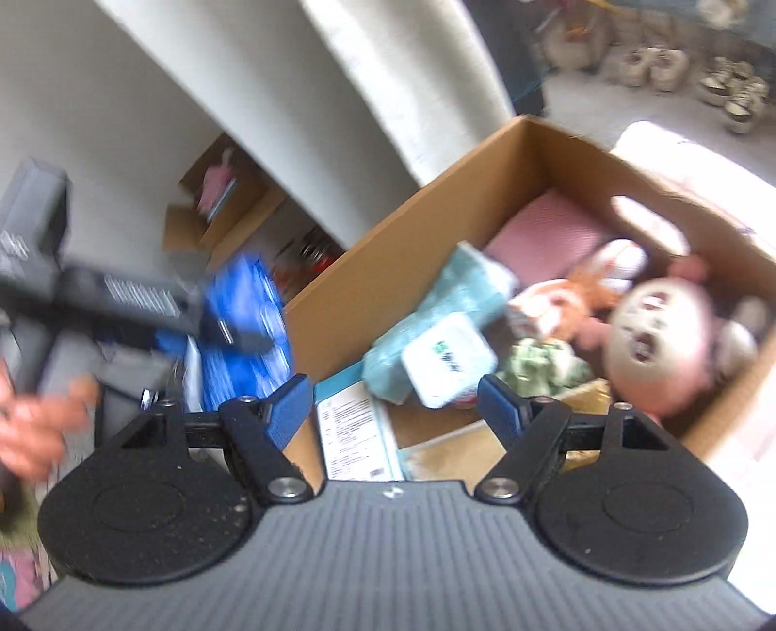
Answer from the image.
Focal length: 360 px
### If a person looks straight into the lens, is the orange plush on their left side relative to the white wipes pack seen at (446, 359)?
yes

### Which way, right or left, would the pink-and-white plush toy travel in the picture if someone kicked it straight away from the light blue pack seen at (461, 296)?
right

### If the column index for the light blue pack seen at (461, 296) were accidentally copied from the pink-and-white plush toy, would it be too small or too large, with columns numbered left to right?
too large

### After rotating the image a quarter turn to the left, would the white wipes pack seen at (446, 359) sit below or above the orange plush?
below

